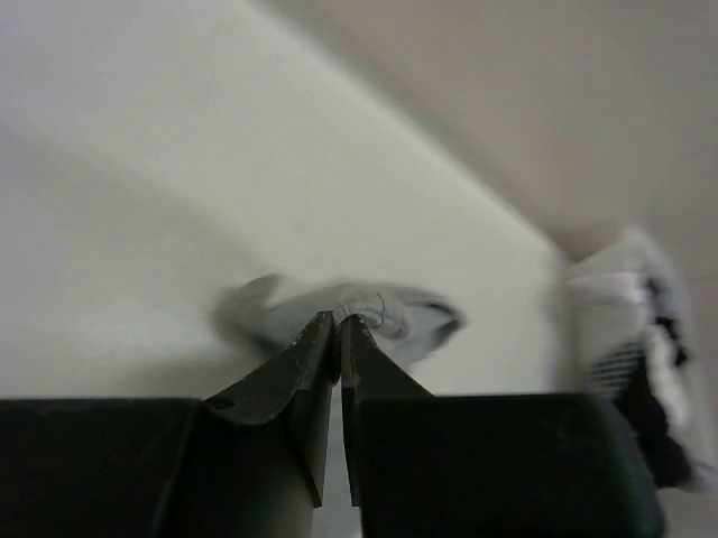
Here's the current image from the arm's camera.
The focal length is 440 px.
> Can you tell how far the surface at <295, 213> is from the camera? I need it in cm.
39.7
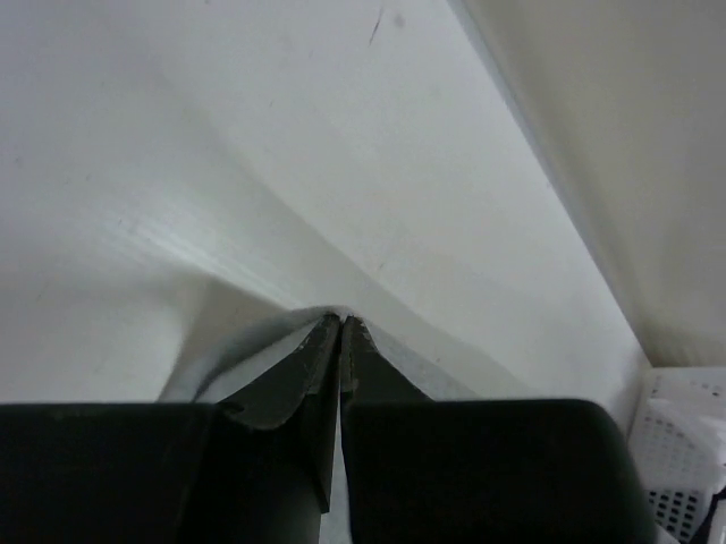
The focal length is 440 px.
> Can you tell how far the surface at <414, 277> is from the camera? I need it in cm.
29.0
